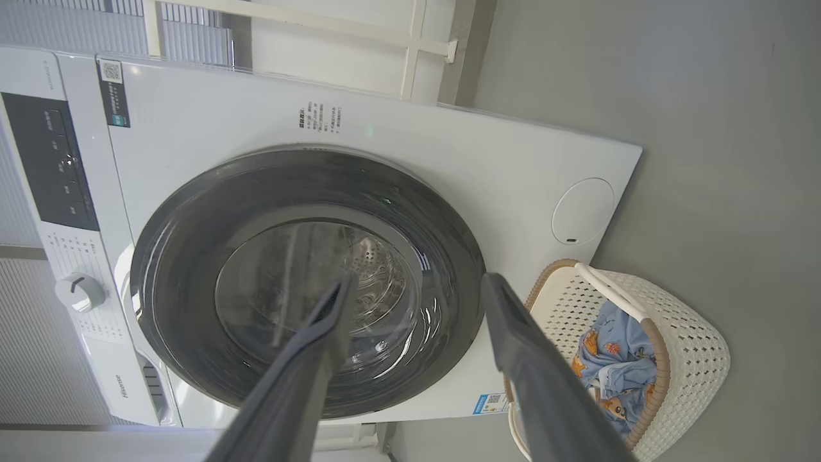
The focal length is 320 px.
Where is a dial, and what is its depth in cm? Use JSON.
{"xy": [80, 292], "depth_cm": 37.5}
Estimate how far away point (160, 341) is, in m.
0.392
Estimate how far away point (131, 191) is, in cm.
34.1
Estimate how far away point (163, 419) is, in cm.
51.6
